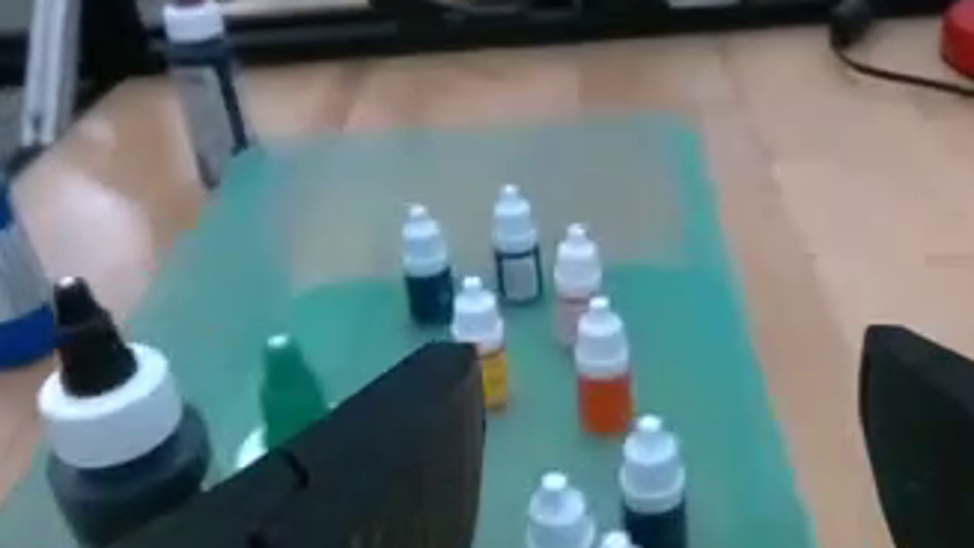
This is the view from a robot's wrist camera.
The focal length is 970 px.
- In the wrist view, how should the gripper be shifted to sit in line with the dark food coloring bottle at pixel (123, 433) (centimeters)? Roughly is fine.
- Left by 11 centimeters, down by 7 centimeters
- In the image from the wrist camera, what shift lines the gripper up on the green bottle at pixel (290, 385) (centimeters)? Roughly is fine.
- Left by 7 centimeters, down by 4 centimeters
